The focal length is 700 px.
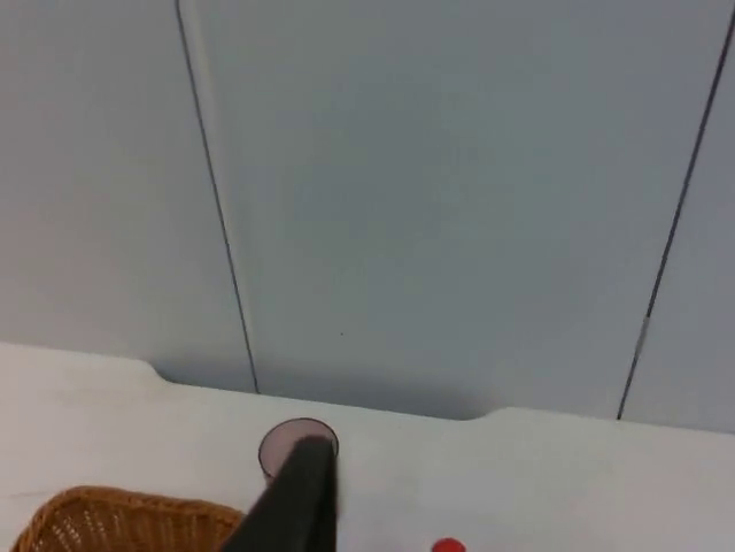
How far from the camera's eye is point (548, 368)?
719 mm

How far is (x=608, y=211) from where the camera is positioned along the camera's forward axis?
0.584 m

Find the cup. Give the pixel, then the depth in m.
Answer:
(281,443), 0.632 m

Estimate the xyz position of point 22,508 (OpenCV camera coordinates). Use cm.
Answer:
(-33.5, 20.8, 68.9)

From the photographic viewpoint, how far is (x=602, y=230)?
598 mm

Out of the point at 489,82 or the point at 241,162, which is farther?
the point at 241,162

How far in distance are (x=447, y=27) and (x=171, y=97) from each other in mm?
245

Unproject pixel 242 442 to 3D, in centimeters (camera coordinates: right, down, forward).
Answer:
(-13.1, 15.5, 74.4)

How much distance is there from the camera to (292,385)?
826 millimetres

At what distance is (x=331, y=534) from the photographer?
0.327 ft

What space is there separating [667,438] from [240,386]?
48.0 centimetres

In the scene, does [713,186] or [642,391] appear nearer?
[713,186]

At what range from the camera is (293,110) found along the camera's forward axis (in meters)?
0.587

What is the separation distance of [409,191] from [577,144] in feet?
0.473

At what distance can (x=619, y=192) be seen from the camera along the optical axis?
0.571 meters

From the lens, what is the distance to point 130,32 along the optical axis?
0.574 metres

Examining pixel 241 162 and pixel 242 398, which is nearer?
pixel 241 162

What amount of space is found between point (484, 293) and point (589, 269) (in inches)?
3.92
